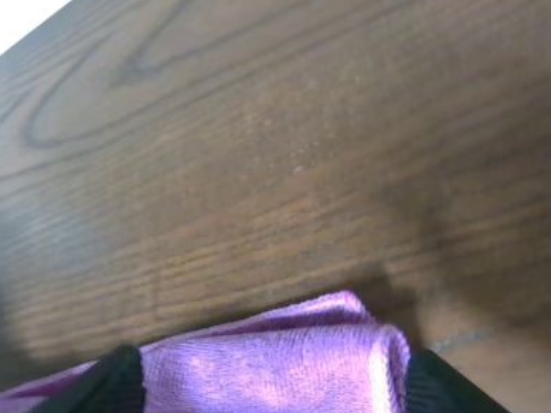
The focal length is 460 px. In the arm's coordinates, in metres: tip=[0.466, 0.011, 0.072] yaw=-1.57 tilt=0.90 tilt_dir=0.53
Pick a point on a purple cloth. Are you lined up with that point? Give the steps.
Purple cloth: at (274, 385)
Going straight down, the gripper lands at: (375, 376)
Error right in the image ≈ -0.038 m
Error up in the image ≈ -0.003 m
Image right, in the arm's axes = (cos(yaw), sin(yaw)) = (cos(-1.57), sin(-1.57)) = (0.001, -1.000)
Image up, in the arm's axes = (-sin(yaw), cos(yaw)) = (1.000, 0.001)
Move = error right × image right + error up × image up = -0.038 × (0.001, -1.000) + (-0.003) × (1.000, 0.001) = (-0.003, 0.038) m
Target = tip + move = (0.466, 0.011) + (-0.003, 0.038) = (0.463, 0.049) m
Distance to move = √((-0.003)² + 0.038²) = 0.038 m
Lined up (within 0.02 m)? 0.038 ≥ 0.02, so no
